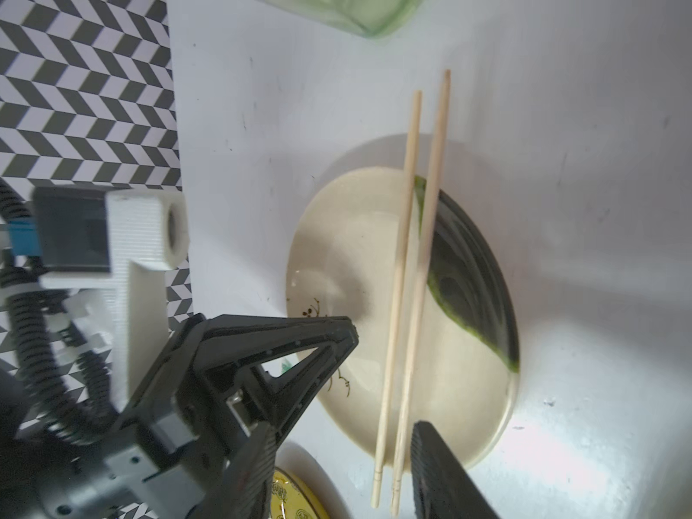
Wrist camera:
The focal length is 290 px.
Give the two-axis move, ignoring depth, that centers the gripper on the cream plate seen at (344, 251). Tell me briefly. Move the gripper 0.9 centimetres to the right and 1.8 centimetres up.
Looking down the gripper's axis, how far ahead of the tips is the cream plate seen at (344, 251)? Tell me briefly. About 10.4 centimetres, forward only.
